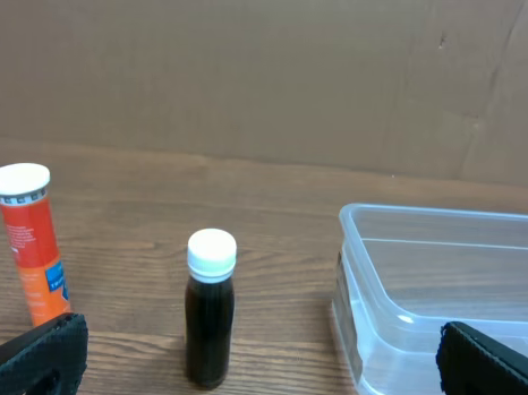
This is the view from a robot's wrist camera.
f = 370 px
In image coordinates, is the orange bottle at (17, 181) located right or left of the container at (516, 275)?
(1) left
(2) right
1
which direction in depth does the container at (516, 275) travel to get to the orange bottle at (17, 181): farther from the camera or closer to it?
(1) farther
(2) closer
2
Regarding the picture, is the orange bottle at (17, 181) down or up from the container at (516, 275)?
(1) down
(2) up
2
